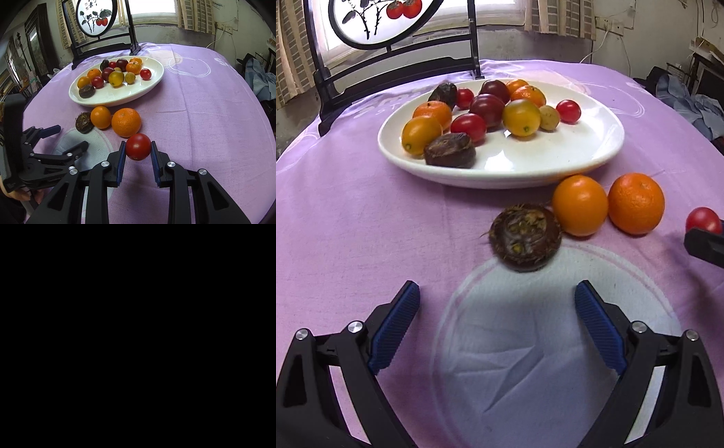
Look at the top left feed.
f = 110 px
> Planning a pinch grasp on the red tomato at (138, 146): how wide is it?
~0.028 metres.
